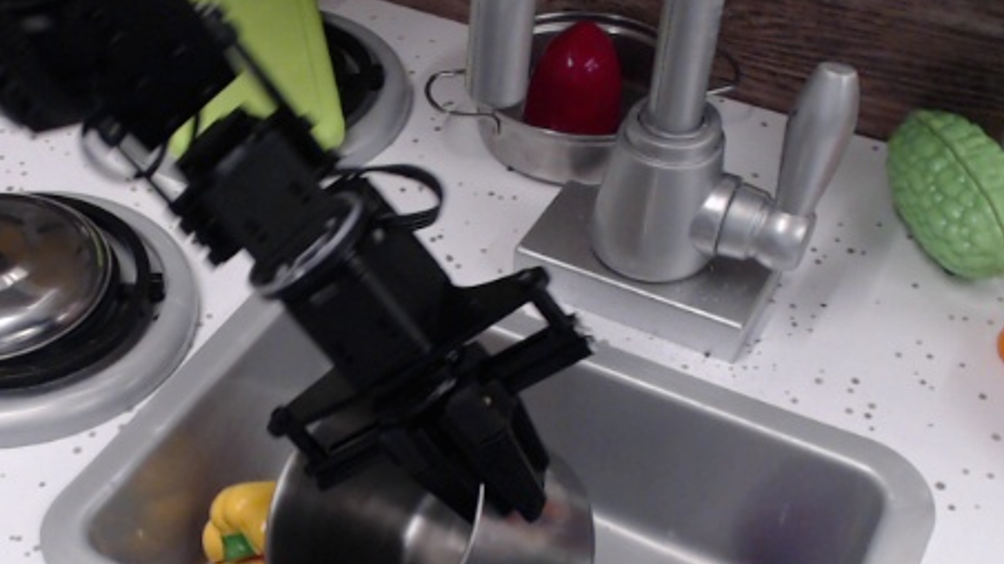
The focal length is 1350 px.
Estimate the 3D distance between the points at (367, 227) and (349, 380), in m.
0.045
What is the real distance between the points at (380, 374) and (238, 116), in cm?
8.6
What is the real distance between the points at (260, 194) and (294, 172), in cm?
1.1
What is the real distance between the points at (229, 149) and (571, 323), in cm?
10.8
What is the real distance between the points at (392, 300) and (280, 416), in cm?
6.2
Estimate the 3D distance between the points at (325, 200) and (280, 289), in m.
0.027
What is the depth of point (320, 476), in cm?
42.7
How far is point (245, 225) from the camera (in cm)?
36.7
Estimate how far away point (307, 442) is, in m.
0.424
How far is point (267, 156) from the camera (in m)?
0.363
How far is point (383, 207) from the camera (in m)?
0.404
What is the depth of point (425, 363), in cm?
38.7
